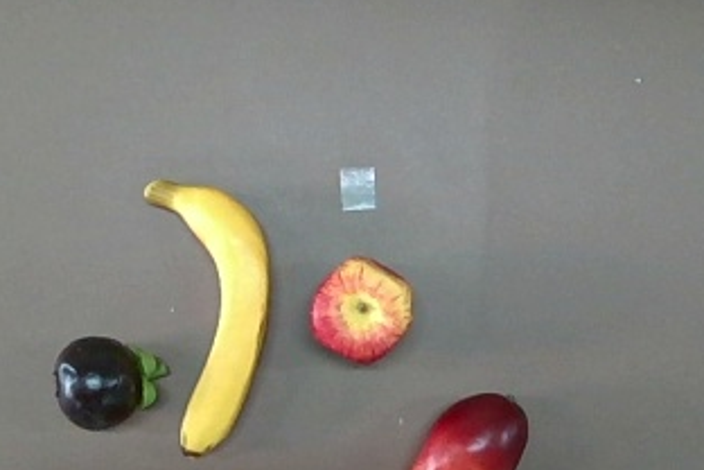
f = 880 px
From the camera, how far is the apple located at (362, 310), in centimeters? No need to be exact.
Around 56 cm

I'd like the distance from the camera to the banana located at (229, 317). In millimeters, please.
Around 595 mm

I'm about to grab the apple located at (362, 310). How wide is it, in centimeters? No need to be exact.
Around 6 cm

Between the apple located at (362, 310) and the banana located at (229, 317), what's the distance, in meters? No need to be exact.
Around 0.10 m

